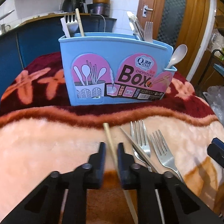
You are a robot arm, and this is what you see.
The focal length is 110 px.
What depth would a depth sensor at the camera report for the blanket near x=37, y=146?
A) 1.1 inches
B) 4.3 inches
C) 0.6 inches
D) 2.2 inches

B)

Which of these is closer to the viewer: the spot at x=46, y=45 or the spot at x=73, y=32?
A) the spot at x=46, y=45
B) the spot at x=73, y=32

B)

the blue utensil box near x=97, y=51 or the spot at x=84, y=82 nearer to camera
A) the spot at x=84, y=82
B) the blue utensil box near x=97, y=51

B)

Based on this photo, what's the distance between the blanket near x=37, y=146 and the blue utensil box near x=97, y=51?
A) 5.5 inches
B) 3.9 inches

A)

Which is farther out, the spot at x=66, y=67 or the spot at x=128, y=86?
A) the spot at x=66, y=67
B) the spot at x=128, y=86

B)

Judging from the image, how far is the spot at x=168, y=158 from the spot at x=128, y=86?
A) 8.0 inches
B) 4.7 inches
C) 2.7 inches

B)

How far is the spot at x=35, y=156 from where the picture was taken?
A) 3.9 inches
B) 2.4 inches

A)

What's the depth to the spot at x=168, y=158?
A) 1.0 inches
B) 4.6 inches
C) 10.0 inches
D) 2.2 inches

B)

